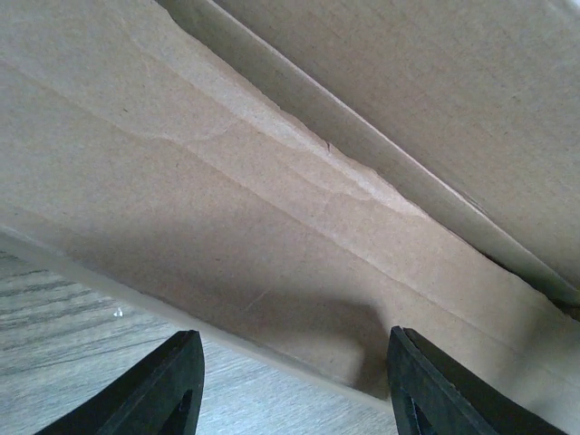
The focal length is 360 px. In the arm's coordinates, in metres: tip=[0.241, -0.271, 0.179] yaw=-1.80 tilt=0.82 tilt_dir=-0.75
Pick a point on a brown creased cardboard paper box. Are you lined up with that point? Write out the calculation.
Brown creased cardboard paper box: pixel (159, 183)
Going straight down, the gripper lands at: (295, 350)
Offset right in the image: about -0.039 m
Offset up in the image: about 0.039 m
Image right, in the arm's axes = (cos(yaw), sin(yaw)) = (cos(-1.80), sin(-1.80)) = (-0.227, -0.974)
Image up, in the arm's axes = (-sin(yaw), cos(yaw)) = (0.974, -0.227)
Move = offset right * image right + offset up * image up = -0.039 * (-0.227, -0.974) + 0.039 * (0.974, -0.227) = (0.047, 0.029) m
Goal = tip + move = (0.241, -0.271) + (0.047, 0.029) = (0.288, -0.242) m
Length of the move = sqrt(0.047^2 + 0.029^2) = 0.055 m
Lined up (within 0.02 m)? 0.055 >= 0.02, so no
